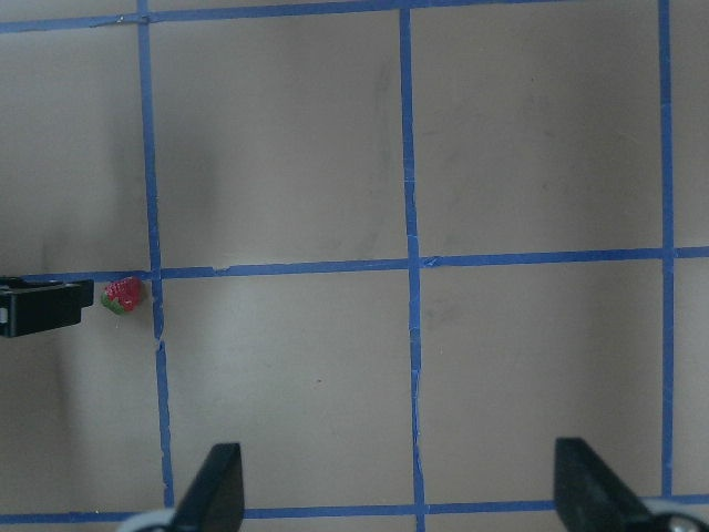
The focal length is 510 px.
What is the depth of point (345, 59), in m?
0.472
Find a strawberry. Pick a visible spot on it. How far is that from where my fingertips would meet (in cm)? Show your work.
Where the fingertips would meet: pixel (394, 452), depth ≈ 16.0 cm
Strawberry: pixel (122, 294), depth ≈ 46.0 cm
Forward = object depth − fingertip depth = 46.0 − 16.0 = 30.0 cm
Right of the fingertips ≈ -22.1 cm
Down from the fingertips ≈ -3.4 cm
Distance = √(forward² + right² + down²) = √(30.0² + (-22.1)² + (-3.4)²) = 37.4 cm
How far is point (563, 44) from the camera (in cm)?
46.7
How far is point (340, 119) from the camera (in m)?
0.475
